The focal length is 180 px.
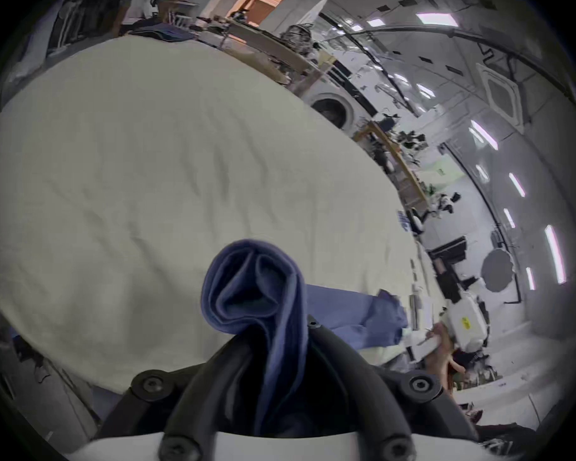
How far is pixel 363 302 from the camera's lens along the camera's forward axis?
1.218 ft

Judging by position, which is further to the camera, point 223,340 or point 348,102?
point 348,102

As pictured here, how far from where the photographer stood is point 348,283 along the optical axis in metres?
0.39

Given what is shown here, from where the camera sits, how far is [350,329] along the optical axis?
0.32 meters

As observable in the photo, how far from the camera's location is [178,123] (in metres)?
0.25

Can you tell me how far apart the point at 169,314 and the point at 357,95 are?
170.2 centimetres

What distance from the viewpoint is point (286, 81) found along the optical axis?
132.8 centimetres

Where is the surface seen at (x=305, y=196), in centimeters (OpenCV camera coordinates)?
(4.2, -8.0, 41.0)

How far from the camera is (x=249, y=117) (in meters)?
0.40

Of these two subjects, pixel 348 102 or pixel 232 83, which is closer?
pixel 232 83

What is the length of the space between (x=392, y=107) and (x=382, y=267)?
8.51 metres

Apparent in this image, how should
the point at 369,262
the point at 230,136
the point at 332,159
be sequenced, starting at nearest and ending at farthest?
the point at 230,136 → the point at 369,262 → the point at 332,159

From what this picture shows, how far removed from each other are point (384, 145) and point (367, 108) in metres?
0.48

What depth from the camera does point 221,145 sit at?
0.996 feet

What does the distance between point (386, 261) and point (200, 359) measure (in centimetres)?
61.8

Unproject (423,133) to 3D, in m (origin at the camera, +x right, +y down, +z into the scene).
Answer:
(4.922, -3.544, 4.698)

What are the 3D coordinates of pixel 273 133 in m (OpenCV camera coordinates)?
(-0.037, -0.263, 0.441)

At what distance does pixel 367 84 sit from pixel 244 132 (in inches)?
347.30

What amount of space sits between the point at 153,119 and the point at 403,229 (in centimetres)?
119.8

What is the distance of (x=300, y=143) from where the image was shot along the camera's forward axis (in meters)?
0.51

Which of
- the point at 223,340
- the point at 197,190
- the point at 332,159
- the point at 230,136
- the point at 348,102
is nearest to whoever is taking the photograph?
the point at 223,340

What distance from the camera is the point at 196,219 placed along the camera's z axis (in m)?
0.22

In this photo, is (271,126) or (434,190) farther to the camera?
(434,190)
